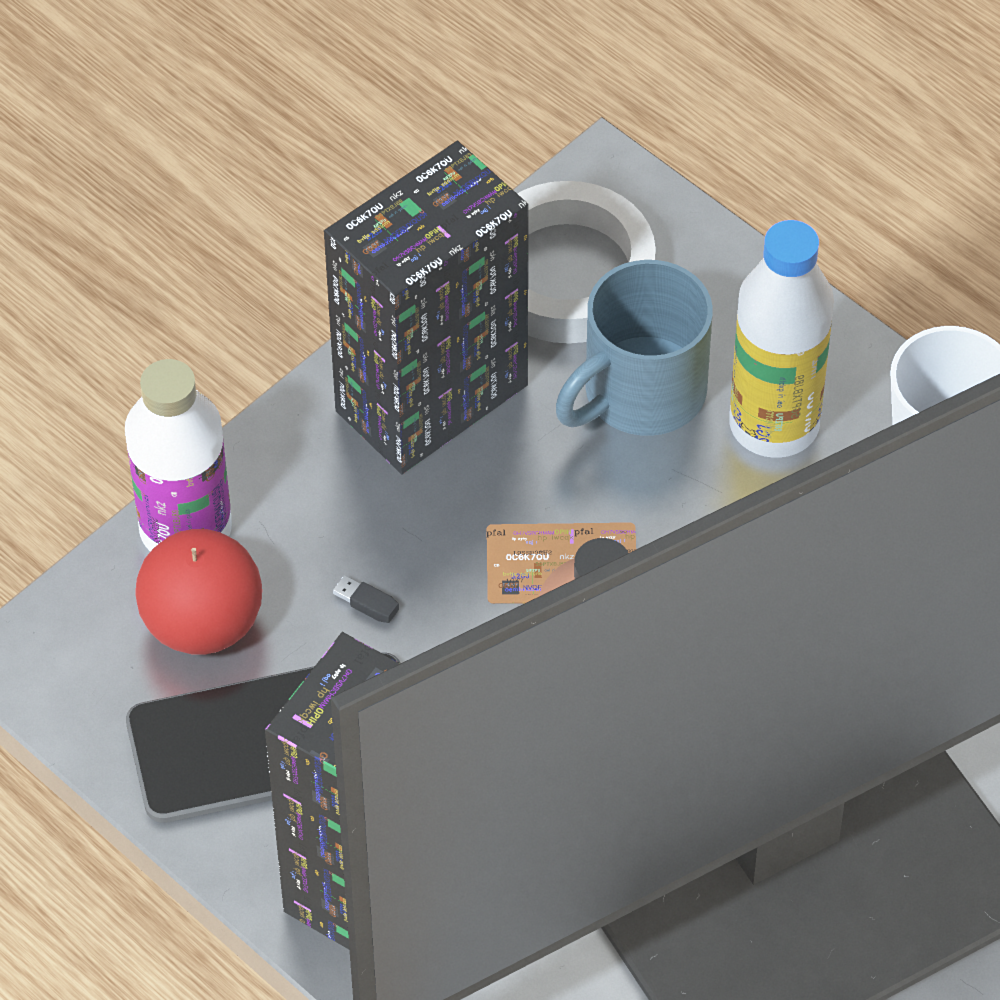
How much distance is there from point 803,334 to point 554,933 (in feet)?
1.285

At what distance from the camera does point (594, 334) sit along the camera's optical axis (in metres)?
2.241

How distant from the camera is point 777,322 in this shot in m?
2.179

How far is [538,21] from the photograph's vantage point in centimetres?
342.3

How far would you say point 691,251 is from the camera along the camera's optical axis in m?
2.367

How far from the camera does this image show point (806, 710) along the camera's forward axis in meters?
1.956

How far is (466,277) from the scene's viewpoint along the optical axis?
2.173 metres

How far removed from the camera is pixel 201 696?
218.1cm

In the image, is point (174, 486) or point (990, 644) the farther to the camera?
point (174, 486)

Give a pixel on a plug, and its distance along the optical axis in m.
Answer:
(367, 599), 2.215 m

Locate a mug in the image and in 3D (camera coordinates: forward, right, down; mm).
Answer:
[643,350], at (2320, 85, -89)

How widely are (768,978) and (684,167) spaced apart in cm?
136.2

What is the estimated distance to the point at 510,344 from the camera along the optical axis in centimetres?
226.1

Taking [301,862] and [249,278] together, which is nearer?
[301,862]

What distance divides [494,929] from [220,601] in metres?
0.298

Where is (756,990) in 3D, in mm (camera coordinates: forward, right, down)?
(2075, 137, 261)

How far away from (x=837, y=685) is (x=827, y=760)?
0.074 metres

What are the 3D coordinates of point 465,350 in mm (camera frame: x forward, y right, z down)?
(2228, -20, -85)

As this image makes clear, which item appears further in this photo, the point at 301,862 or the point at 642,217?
the point at 642,217
